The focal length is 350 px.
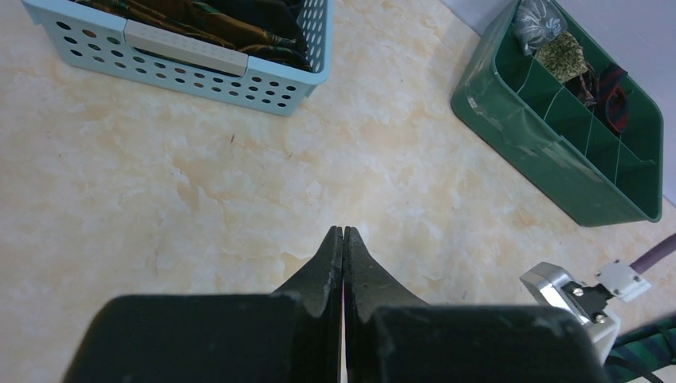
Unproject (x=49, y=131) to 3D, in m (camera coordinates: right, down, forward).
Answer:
(-0.223, -0.046, 0.258)

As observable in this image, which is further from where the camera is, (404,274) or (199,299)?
(404,274)

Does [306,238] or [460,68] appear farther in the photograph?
[460,68]

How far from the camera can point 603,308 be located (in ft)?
0.707

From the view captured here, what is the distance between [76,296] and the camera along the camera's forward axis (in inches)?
9.27

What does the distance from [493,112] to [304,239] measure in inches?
10.91

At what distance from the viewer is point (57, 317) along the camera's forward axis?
228mm

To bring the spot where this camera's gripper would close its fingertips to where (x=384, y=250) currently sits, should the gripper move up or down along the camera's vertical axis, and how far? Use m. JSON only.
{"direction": "down", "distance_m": 0.041}

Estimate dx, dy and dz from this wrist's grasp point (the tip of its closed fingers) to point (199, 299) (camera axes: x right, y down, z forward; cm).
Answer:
(-1.4, -0.9, -11.6)

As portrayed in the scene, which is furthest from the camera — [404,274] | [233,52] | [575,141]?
[575,141]

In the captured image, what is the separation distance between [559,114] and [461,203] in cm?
22.3

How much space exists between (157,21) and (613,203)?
53.5 centimetres

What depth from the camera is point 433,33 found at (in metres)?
0.488

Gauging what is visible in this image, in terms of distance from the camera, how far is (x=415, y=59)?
456 mm

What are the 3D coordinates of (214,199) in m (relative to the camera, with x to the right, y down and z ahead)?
(-0.110, 0.006, 0.294)

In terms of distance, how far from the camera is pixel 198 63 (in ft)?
0.816

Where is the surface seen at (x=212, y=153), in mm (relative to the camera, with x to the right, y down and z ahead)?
(-116, -34, 305)

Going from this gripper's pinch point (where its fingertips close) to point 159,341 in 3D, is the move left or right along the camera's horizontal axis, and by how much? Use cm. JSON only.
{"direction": "left", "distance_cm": 1.7}

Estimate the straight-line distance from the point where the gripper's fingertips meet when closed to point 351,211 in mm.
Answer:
197

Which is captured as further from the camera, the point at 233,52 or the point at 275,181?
the point at 275,181

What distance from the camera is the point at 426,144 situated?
0.416m

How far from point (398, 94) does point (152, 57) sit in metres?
0.269

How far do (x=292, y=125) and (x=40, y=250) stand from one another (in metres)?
0.221

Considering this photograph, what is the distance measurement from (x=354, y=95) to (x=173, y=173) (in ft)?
0.689

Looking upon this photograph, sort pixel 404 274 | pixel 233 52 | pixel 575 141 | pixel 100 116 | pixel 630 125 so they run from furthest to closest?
1. pixel 630 125
2. pixel 575 141
3. pixel 404 274
4. pixel 100 116
5. pixel 233 52

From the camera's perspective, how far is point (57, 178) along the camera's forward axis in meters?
0.251

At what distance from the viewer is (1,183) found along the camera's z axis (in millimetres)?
237
